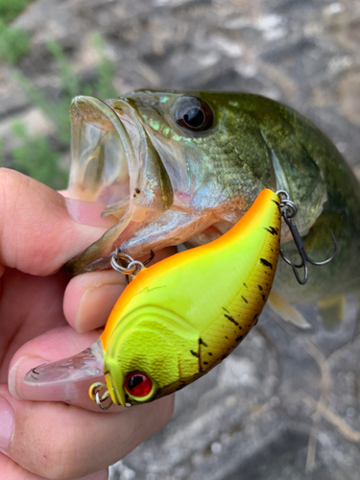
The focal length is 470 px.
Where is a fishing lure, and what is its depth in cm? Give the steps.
Position in the image: (180, 313)
Edge pixels: (28, 382), (293, 212)
Size in the image = sqrt((293 - 28)^2 + (382 - 212)^2) = 315 px
Actual size: about 7.5 cm
Depth = focal length * actual size / size in the image = 470 * 7.5 / 315 = 11.2 cm
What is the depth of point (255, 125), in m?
0.141
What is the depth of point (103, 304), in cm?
13.7
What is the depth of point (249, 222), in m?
0.118
